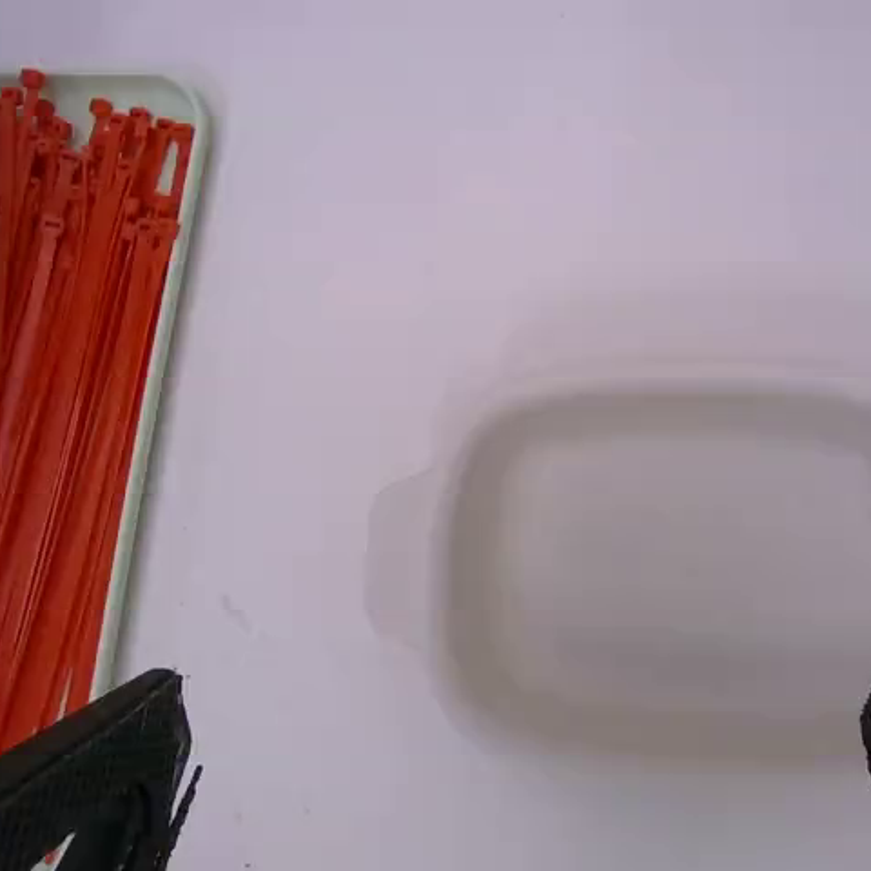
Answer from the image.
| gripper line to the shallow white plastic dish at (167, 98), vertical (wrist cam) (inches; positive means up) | +3 |
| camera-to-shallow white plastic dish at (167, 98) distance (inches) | 14 |
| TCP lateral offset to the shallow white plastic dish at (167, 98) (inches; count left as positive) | +7 |
